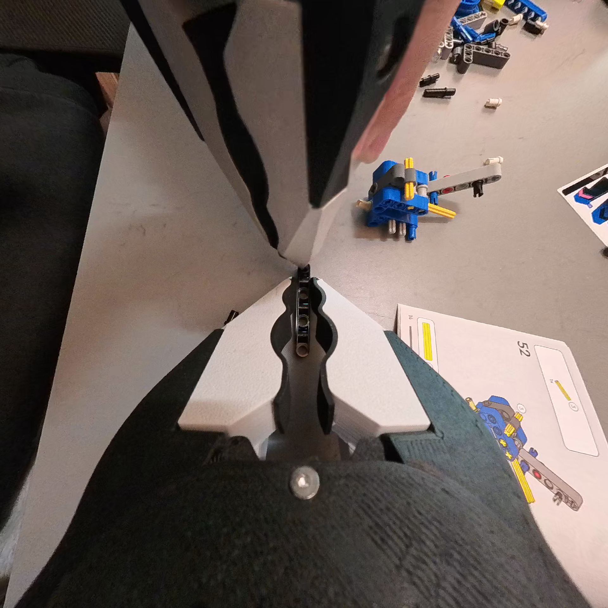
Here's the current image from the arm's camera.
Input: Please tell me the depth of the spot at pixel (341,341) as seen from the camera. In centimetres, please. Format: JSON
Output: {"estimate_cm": 8.9}
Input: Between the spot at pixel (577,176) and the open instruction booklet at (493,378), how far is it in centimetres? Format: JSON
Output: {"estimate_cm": 17.9}
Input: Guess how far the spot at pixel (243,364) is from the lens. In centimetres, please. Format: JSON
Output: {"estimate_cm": 8.0}
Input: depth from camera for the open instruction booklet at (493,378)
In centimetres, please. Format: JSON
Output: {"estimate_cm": 13.8}
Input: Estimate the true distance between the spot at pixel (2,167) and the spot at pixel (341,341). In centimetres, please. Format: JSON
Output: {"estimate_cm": 22.6}
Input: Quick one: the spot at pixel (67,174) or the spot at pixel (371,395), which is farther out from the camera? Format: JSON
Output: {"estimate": "spot at pixel (67,174)"}
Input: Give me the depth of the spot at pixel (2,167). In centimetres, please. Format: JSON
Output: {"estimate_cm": 15.4}
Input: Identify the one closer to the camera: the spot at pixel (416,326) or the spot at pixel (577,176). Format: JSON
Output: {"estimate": "spot at pixel (416,326)"}
